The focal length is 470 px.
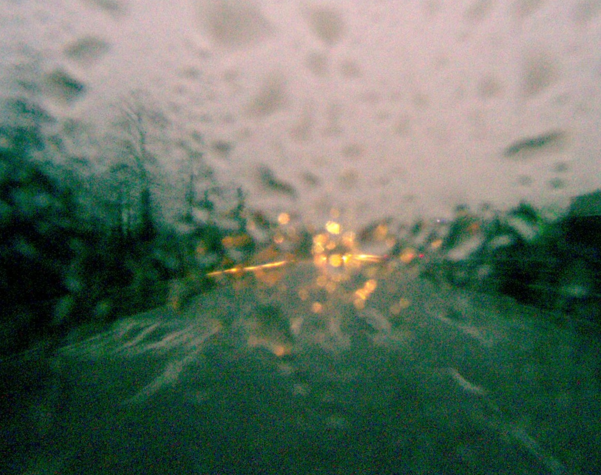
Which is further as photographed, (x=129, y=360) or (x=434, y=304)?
(x=434, y=304)

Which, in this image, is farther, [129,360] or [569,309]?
[569,309]

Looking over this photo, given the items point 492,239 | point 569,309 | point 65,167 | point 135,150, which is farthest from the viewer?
point 492,239

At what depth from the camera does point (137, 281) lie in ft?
109

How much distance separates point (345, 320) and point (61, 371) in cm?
625

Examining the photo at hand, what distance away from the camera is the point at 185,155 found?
64290 mm

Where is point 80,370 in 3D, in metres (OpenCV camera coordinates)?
(-3.49, 2.14, 7.64)

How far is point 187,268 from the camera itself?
4002 cm

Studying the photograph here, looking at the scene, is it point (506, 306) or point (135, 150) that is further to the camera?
point (135, 150)

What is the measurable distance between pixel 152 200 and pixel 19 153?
129 ft

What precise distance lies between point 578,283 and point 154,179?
46.2 meters

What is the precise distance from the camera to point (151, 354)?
341 inches

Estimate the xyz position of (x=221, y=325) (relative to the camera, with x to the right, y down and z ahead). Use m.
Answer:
(-1.90, 2.18, 11.66)

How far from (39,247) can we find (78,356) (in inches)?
212

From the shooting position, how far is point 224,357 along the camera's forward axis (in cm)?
795

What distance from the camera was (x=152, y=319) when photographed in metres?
13.9

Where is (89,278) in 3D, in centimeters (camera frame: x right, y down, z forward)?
(-1122, 225, 2593)

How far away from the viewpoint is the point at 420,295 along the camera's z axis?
1694cm

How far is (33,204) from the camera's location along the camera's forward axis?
42.9ft

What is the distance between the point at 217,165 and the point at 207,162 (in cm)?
153

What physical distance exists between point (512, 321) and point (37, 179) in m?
12.5

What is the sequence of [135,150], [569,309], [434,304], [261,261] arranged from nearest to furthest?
[569,309]
[434,304]
[135,150]
[261,261]

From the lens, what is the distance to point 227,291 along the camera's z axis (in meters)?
23.5
